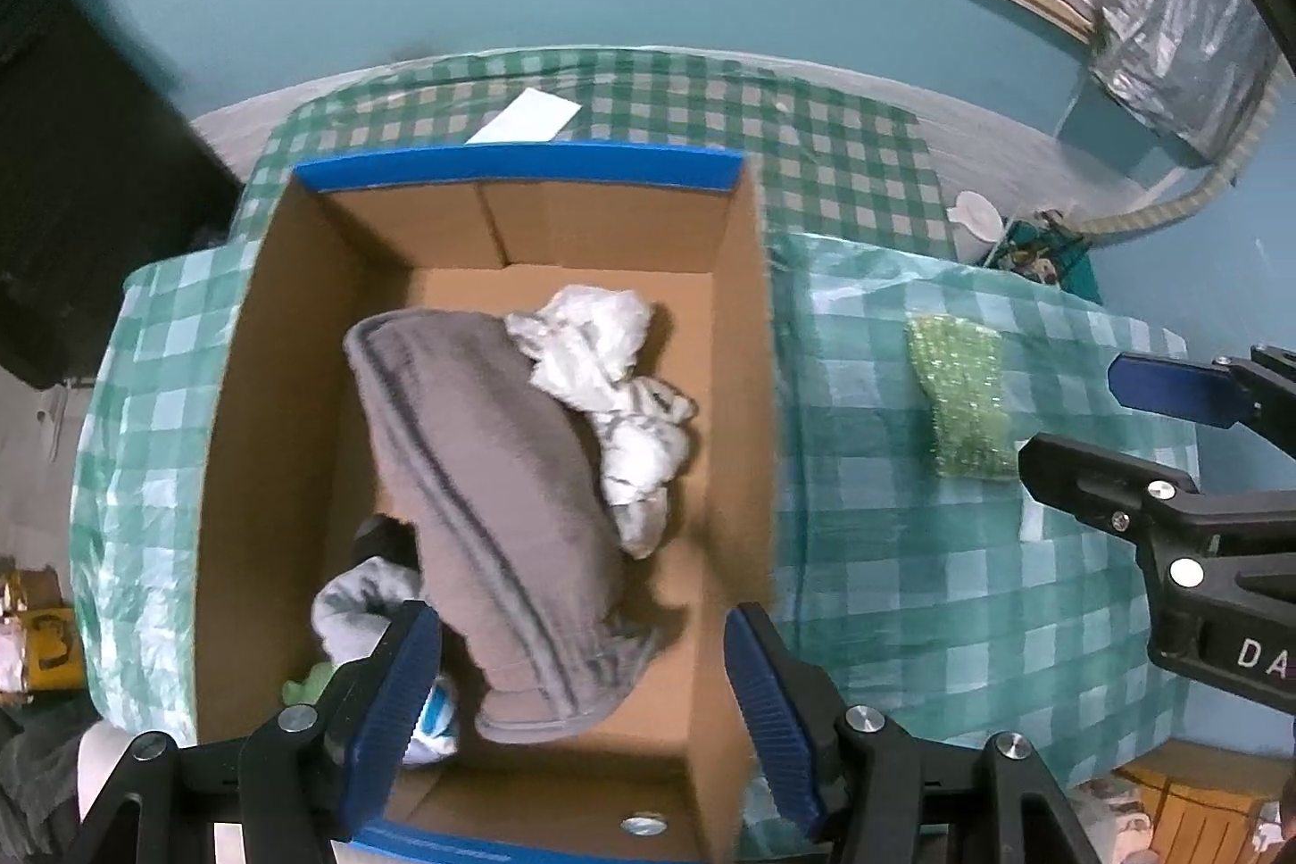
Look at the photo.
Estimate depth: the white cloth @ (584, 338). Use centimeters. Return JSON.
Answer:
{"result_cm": 26.4}
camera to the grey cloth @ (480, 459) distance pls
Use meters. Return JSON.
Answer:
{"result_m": 0.227}
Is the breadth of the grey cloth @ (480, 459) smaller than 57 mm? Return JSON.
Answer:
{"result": false}
